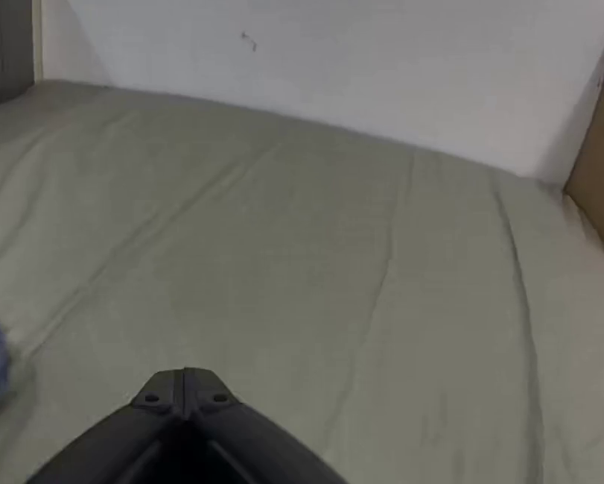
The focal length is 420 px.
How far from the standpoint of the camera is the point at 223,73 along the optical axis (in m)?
0.97

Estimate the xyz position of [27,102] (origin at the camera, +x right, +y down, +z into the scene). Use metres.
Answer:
(-0.616, -0.319, 0.784)

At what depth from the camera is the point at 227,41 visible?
3.037ft

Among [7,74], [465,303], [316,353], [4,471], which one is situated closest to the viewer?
[4,471]

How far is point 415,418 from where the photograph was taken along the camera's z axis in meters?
0.38

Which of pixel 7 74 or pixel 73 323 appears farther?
pixel 7 74

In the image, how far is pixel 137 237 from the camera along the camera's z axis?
0.49 metres

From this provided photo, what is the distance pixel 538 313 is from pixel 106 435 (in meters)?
0.61

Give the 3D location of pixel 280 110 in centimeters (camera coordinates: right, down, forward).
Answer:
(-4.5, -32.1, 101.5)

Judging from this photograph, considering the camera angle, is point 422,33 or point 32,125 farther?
point 422,33

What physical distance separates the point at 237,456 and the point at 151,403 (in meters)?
0.03

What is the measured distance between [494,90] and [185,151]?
75.4 centimetres

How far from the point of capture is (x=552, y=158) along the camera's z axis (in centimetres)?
103.0

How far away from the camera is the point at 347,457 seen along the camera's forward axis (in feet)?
1.08

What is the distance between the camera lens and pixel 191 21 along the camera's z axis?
0.90 m

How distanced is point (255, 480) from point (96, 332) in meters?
0.34

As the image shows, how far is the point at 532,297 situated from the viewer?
0.58m

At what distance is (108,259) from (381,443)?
34.5 cm

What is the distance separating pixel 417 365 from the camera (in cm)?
43.4

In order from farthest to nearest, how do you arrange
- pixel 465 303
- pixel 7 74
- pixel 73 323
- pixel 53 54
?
pixel 53 54, pixel 7 74, pixel 465 303, pixel 73 323

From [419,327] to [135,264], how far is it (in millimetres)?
333

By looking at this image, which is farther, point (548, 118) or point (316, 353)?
point (548, 118)

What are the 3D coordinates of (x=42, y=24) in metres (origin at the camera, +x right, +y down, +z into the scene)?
(-0.678, -0.597, 0.887)
